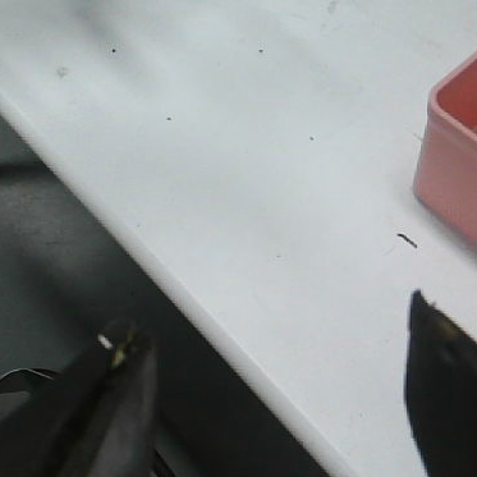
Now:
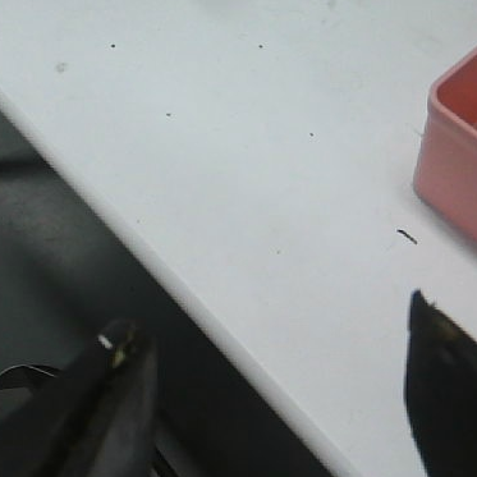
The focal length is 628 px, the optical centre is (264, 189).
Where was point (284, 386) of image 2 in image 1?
[284, 390]
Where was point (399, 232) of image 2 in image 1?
[399, 235]
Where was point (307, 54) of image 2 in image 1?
[307, 58]
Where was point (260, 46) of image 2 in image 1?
[260, 51]
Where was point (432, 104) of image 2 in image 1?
[432, 108]
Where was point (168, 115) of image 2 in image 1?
[168, 119]
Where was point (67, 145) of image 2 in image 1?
[67, 149]
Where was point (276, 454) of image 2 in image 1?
[277, 458]
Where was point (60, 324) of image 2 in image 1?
[60, 327]
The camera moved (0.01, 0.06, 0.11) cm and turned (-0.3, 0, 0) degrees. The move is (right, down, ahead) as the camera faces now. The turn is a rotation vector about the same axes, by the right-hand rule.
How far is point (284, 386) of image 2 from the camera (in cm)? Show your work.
In image 1: (284, 390)
Lens distortion: small
Corrected for the turn = (284, 390) rotated by (0.3, 0, 0) degrees = (284, 386)
Parallax in x = 284 − 284 = 0 px, too small to triangulate
Depth by eye ≈ 37.2 cm
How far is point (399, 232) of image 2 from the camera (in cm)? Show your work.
In image 1: (399, 235)
Lens distortion: small
Corrected for the turn = (399, 235) rotated by (0.3, 0, 0) degrees = (399, 232)
Parallax in x = 399 − 399 = 0 px, too small to triangulate
Depth by eye ≈ 42.3 cm
